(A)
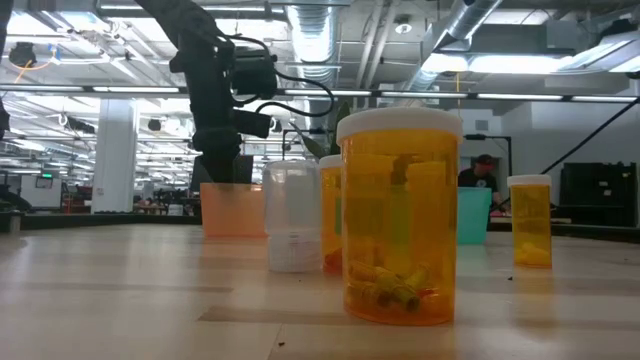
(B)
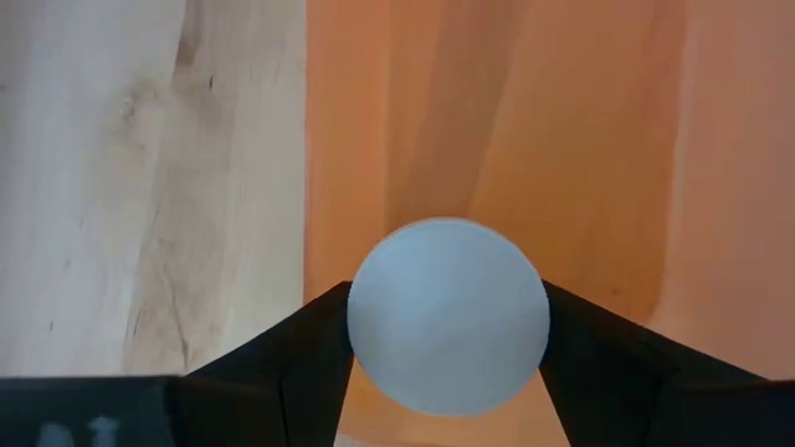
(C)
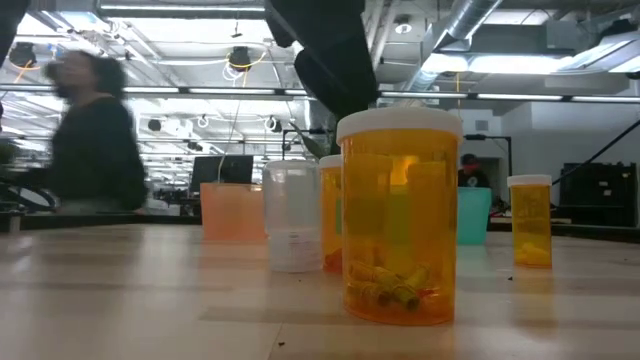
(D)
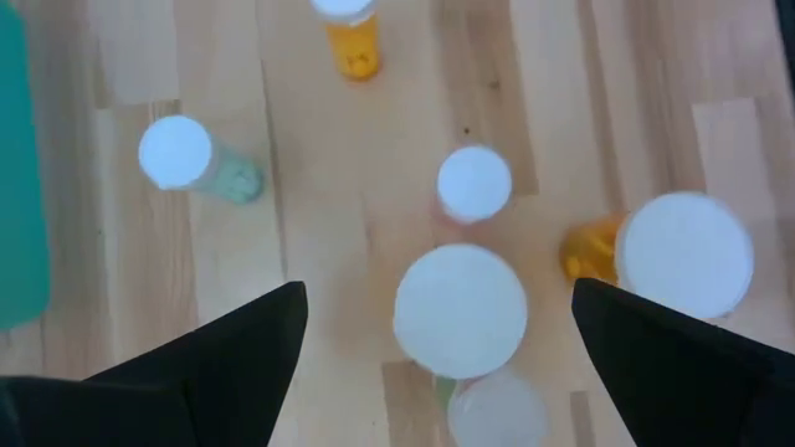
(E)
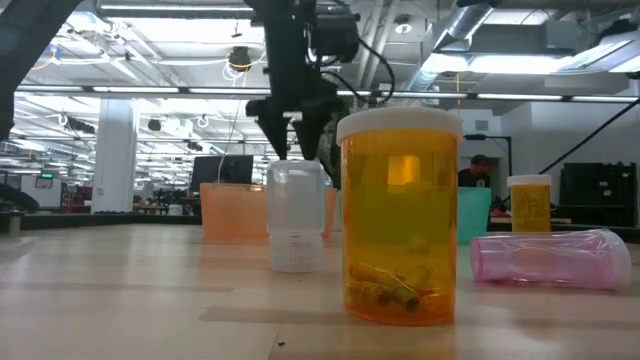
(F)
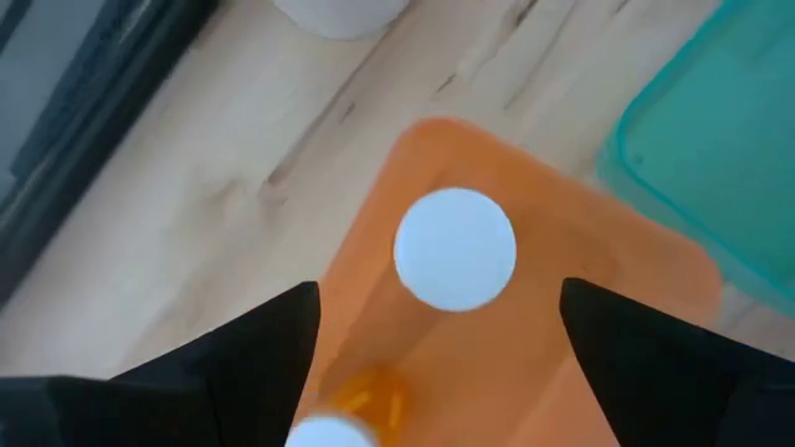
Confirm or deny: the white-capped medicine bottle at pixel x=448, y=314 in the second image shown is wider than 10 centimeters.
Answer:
no
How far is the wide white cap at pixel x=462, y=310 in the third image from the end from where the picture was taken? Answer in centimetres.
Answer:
The camera is 13.4 centimeters from the wide white cap at pixel x=462, y=310 in the third image from the end.
